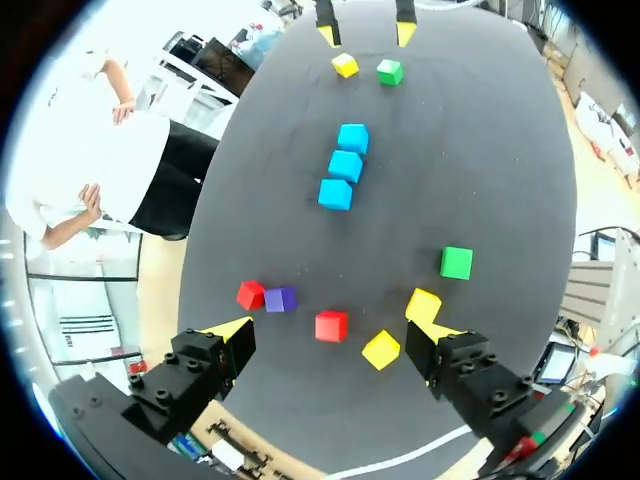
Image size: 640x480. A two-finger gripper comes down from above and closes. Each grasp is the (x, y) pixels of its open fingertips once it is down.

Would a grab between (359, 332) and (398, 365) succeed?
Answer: Yes

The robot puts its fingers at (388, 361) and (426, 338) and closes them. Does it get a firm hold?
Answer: No

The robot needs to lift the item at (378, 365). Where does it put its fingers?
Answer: [[382, 314], [389, 376]]

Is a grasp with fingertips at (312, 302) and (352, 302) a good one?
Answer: No

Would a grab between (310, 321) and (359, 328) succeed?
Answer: Yes

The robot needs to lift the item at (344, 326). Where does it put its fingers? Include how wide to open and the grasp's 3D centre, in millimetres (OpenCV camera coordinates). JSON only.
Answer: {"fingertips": [[314, 320], [355, 328]], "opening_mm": 56, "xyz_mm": [6, 100, 250]}

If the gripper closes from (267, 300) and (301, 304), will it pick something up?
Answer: Yes

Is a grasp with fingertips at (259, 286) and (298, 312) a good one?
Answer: No

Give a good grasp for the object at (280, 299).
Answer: [[283, 280], [283, 316]]

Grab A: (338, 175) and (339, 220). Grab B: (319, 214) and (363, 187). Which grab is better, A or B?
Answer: B

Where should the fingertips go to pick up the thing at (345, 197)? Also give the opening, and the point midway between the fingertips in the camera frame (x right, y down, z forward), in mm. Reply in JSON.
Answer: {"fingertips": [[318, 206], [360, 188]], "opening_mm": 60, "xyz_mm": [12, -59, 262]}

